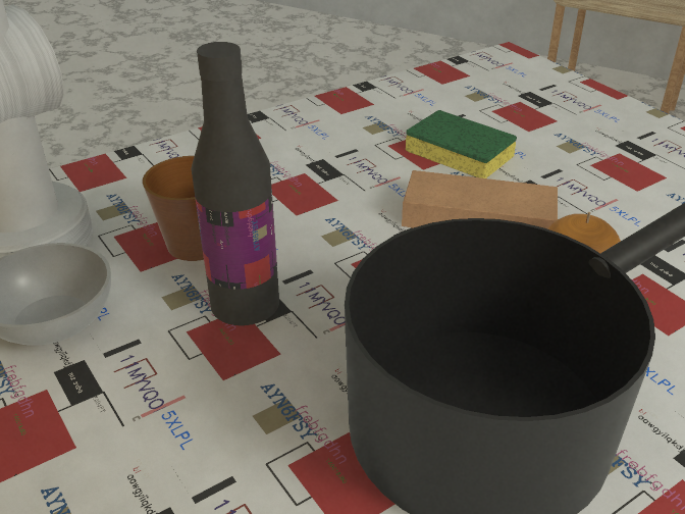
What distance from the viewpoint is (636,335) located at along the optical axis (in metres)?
0.504

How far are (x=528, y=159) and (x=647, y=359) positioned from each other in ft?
1.512

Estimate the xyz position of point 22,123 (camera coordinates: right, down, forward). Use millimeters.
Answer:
(-271, -113, 662)

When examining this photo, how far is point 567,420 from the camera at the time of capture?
1.381ft

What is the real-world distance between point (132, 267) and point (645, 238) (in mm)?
450

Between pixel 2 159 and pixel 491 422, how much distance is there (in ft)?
1.560

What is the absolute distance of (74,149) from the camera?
2487 mm

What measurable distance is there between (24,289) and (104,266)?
0.077m

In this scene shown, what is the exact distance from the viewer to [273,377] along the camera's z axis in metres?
0.603

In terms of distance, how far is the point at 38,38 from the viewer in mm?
639

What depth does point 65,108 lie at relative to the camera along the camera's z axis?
272.2 centimetres

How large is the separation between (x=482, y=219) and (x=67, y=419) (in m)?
0.341

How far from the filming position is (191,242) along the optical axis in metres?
0.708

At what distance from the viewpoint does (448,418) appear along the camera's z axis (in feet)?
1.407

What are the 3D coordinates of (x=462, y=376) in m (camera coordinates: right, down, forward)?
(0.094, 0.094, 0.596)

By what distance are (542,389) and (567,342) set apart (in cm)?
4.2

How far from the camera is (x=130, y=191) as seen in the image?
32.47 inches

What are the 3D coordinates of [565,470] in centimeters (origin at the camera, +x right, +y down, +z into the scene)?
(13.4, 12.8, 45.3)
